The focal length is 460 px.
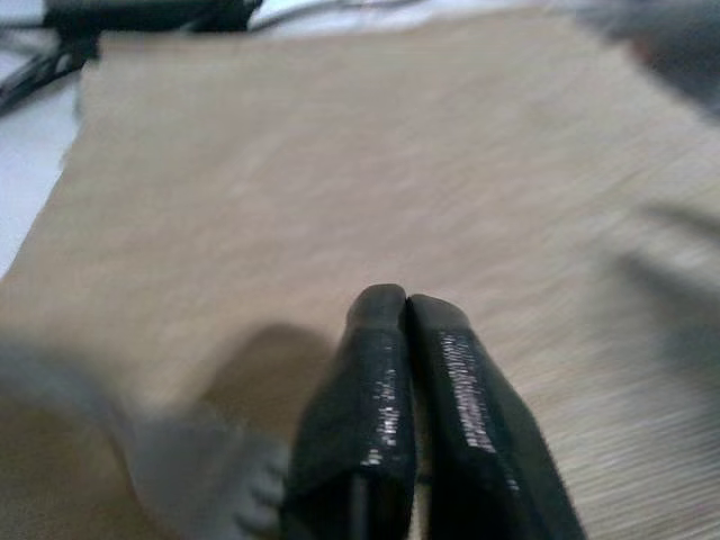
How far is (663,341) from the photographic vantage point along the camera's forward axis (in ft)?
0.459

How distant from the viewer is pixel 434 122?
0.798ft

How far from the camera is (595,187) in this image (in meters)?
0.200

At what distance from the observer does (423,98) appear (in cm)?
26.4

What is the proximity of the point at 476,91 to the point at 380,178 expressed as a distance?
110 millimetres

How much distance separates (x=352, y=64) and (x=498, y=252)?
0.636 feet

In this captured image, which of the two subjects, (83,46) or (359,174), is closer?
(359,174)

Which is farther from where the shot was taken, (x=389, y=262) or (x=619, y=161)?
(x=619, y=161)

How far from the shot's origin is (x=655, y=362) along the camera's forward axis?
13.4 cm

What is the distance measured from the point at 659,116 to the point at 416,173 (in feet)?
0.488

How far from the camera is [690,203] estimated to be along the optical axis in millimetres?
191

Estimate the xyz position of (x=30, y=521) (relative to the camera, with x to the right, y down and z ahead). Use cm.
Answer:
(-7.6, 5.7, 10.3)

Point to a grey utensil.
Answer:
(169, 460)

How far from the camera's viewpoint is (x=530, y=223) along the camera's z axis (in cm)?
18.2

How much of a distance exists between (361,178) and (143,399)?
0.126 meters

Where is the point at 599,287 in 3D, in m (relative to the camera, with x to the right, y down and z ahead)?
(0.080, 0.006, 0.156)

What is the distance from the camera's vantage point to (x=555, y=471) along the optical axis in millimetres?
61

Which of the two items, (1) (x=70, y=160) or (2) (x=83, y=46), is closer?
(1) (x=70, y=160)
